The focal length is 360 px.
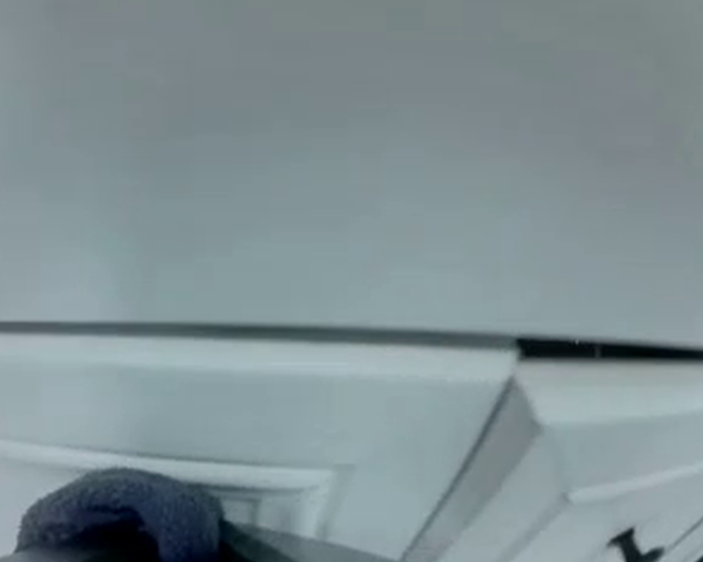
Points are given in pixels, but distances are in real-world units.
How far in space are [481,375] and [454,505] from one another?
1.80 inches

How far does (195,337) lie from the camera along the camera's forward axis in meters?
0.062

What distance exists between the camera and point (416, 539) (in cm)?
10.2

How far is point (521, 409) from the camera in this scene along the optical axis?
0.080 metres

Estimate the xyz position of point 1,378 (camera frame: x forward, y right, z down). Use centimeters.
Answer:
(5.0, -7.2, 1.9)

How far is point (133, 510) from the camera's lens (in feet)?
0.234

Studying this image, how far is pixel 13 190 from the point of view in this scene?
0.129 ft

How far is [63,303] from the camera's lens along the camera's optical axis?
0.048 m

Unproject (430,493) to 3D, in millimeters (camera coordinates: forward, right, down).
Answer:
(91, 24, 54)

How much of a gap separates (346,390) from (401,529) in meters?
0.060

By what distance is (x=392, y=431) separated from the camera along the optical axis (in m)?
0.077

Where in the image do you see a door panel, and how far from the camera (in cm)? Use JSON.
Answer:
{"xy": [217, 407], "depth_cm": 6.5}

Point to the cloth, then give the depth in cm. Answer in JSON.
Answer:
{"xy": [173, 527], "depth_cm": 7.3}

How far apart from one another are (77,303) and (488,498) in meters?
0.106

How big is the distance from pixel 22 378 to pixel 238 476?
0.186 ft

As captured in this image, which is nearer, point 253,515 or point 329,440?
point 329,440

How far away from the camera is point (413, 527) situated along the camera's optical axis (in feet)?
0.322

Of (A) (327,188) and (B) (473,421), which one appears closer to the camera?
(A) (327,188)
